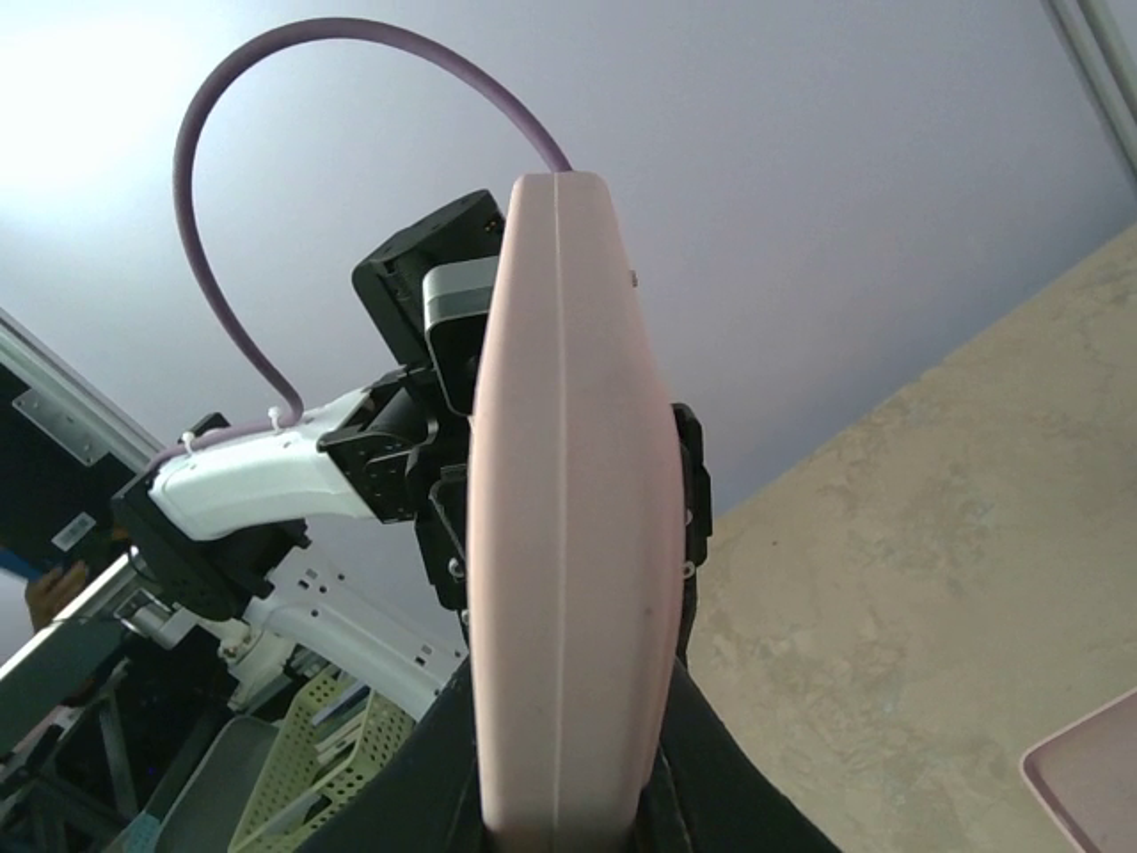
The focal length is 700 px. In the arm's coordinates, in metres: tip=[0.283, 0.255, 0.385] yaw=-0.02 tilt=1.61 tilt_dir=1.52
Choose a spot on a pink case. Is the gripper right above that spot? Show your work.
Pink case: pixel (574, 454)
Spot straight below the gripper: below the image
Error right in the image ≈ 0.029 m
Error up in the image ≈ -0.027 m (measured parallel to the ground, though from here the point appears above the landing spot)
Image right, in the arm's axes = (cos(yaw), sin(yaw)) = (cos(-0.02), sin(-0.02)) = (1.000, -0.020)
Image up, in the arm's axes = (-sin(yaw), cos(yaw)) = (0.020, 1.000)
Move = error right × image right + error up × image up = 0.029 × (1.000, -0.020) + (-0.027) × (0.020, 1.000) = (0.028, -0.028) m
Goal = tip + move = (0.283, 0.255) + (0.028, -0.028) = (0.311, 0.227) m
Length of the move = √(0.028² + (-0.028)²) = 0.040 m
Lined up (within 0.02 m)? 0.040 ≥ 0.02, so no
